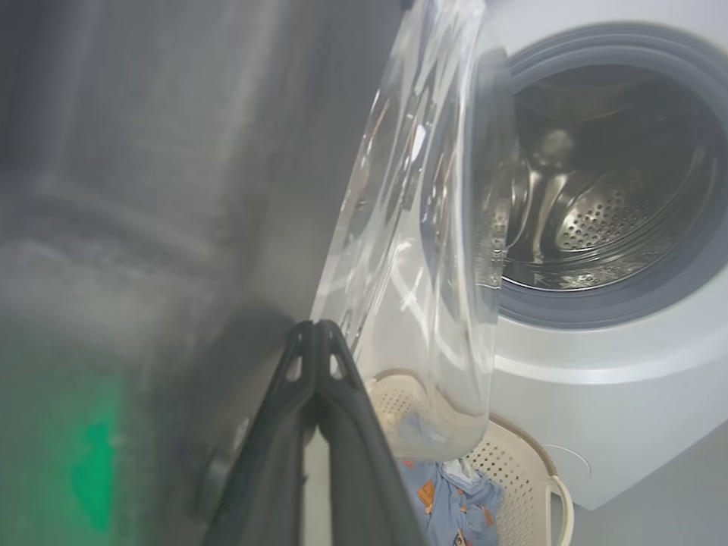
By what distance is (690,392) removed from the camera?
46.9 cm

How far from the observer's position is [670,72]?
0.34 metres

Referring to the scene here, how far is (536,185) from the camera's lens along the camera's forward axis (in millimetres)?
457

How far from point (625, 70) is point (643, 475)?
0.53 metres

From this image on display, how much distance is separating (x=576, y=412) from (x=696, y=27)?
1.488ft

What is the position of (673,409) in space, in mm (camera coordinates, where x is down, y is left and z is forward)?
(167, -378, 486)

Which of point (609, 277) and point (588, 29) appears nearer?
point (588, 29)

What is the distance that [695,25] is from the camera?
317 millimetres

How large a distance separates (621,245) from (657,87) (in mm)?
174

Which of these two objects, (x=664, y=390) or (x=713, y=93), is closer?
(x=713, y=93)

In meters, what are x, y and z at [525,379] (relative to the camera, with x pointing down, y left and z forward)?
(0.148, -0.222, 0.545)

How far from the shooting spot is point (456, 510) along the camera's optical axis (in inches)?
20.00

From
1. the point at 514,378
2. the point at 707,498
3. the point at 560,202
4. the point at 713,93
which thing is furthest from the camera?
the point at 707,498

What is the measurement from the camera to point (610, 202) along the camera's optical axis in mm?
439

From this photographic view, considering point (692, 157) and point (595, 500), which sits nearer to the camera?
point (692, 157)

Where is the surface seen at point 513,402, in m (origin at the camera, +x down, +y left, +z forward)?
(0.187, -0.214, 0.569)

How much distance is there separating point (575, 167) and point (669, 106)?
97 millimetres

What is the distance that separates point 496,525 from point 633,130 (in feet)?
1.78

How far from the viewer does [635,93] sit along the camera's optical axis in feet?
1.19

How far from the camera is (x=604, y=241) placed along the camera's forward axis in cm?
46.2

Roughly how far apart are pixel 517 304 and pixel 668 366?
0.18 metres

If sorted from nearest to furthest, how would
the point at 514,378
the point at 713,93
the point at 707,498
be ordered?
the point at 713,93, the point at 514,378, the point at 707,498

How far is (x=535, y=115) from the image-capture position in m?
0.41
